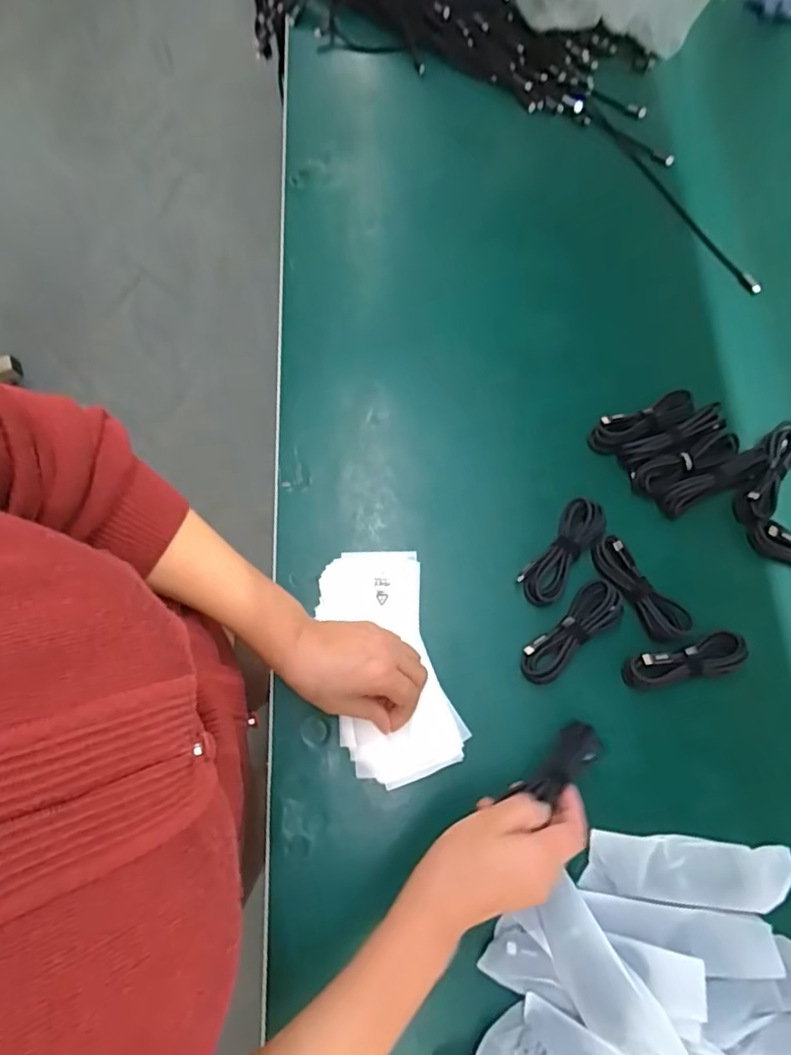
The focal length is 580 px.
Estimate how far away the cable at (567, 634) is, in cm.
51.3
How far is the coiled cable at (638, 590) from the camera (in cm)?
52.2
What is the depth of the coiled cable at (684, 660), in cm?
50.0
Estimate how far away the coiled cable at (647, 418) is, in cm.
57.8
